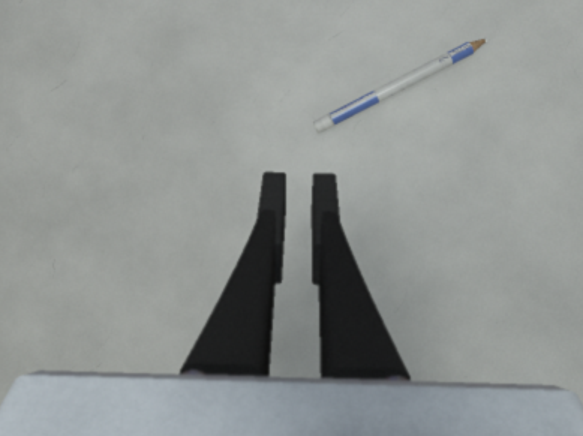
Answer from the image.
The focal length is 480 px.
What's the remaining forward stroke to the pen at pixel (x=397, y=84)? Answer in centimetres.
16.9 cm
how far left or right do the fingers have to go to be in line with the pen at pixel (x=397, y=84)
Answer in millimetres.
Right: 63 mm
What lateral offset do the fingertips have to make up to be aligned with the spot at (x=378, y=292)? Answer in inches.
Right: 2.1 in
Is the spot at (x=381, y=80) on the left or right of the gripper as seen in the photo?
Right
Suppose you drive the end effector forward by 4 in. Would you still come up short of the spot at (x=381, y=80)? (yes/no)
Yes
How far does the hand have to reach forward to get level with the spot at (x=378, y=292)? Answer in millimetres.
100 mm
